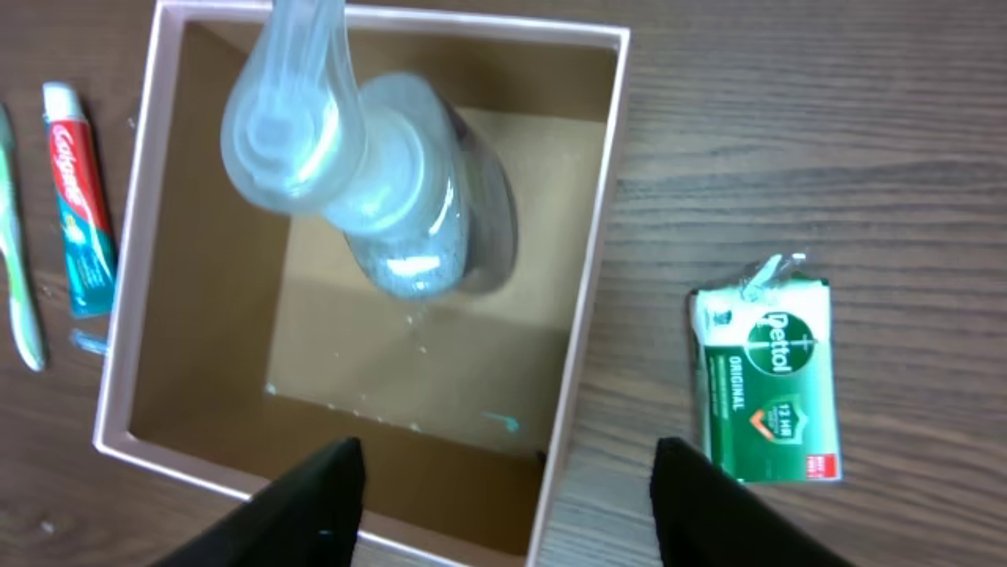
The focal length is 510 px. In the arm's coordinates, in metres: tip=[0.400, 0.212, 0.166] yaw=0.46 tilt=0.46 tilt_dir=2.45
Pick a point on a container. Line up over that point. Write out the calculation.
Container: at (271, 361)
Spot straight below the gripper: (566, 344)
Offset right in the image ≈ -0.177 m
Offset up in the image ≈ -0.016 m
Image right, in the arm's axes = (cos(yaw), sin(yaw)) = (cos(0.46), sin(0.46)) = (0.896, 0.444)
Image up, in the arm's axes = (-sin(yaw), cos(yaw)) = (-0.444, 0.896)
Move = offset right × image right + offset up × image up = -0.177 × (0.896, 0.444) + (-0.016) × (-0.444, 0.896) = (-0.151, -0.093) m
New position = tip + move = (0.400, 0.212) + (-0.151, -0.093) = (0.249, 0.119) m
Distance to move = √((-0.151)² + (-0.093)²) = 0.177 m
Lined up before moving (within 0.02 m)? 0.177 ≥ 0.02, so no
